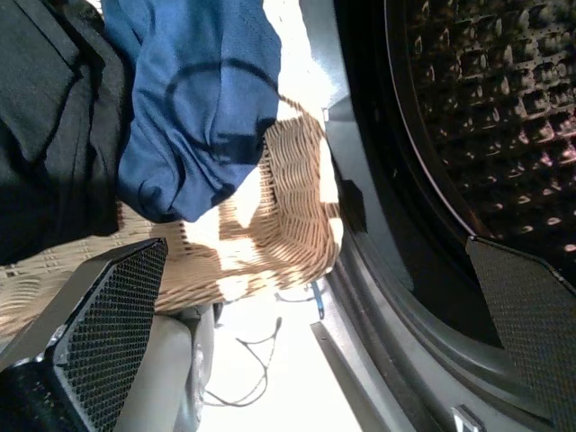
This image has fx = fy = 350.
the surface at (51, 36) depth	24.7 centimeters.
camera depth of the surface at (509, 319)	8.6 centimeters.
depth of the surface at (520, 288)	8.1 centimeters.
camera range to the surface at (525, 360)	8.1 centimeters.
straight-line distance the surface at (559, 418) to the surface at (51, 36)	32.9 centimeters.
